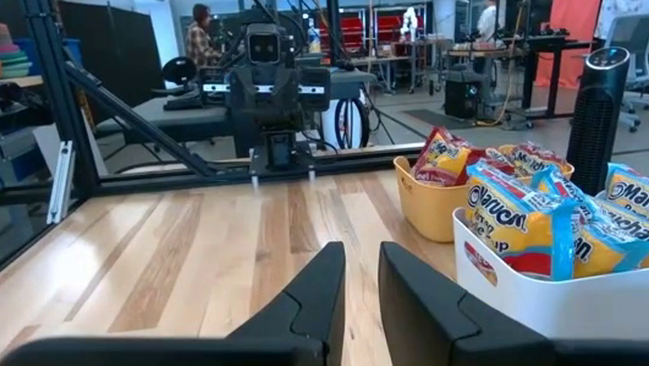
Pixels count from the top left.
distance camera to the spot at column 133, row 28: 3.55 metres
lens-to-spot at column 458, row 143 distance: 0.51 metres
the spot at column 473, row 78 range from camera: 4.35 metres
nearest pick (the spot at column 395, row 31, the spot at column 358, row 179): The spot at column 358, row 179
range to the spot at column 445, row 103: 4.68 metres
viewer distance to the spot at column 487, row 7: 4.19 metres
